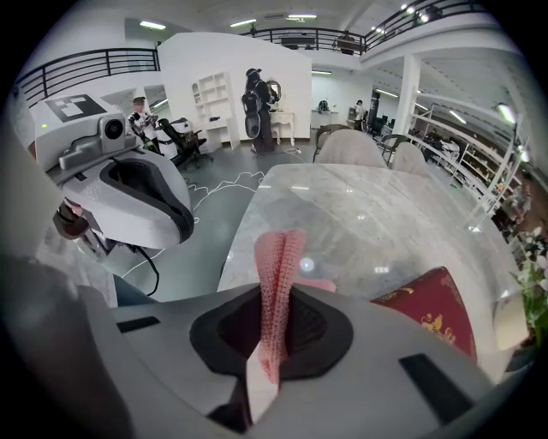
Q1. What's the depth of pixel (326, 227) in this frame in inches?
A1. 8.0 inches.

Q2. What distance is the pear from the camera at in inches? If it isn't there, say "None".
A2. None

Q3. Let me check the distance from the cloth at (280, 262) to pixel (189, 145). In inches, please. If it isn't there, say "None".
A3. 118.8 inches.

